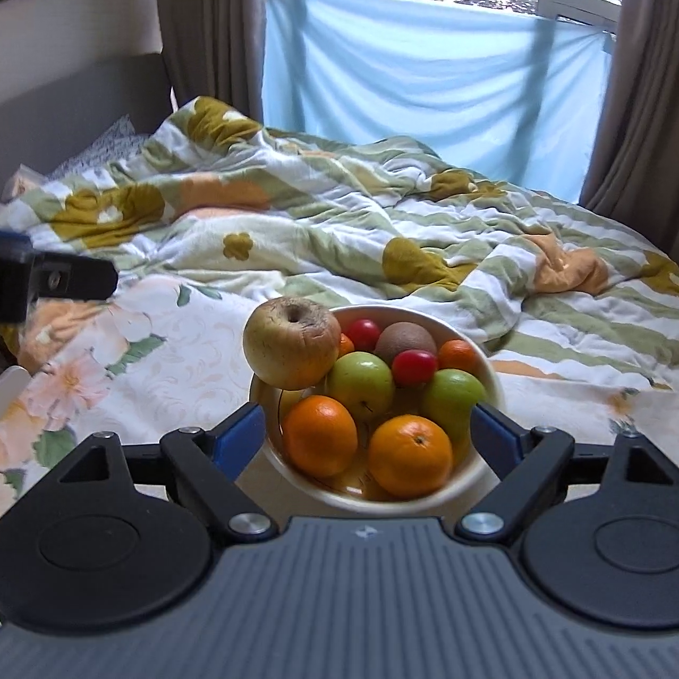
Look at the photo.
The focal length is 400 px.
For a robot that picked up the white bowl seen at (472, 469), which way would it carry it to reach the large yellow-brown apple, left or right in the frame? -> Left.
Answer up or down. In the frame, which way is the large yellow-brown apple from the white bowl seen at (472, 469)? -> Up.
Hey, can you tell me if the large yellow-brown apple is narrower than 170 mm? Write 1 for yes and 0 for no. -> 1
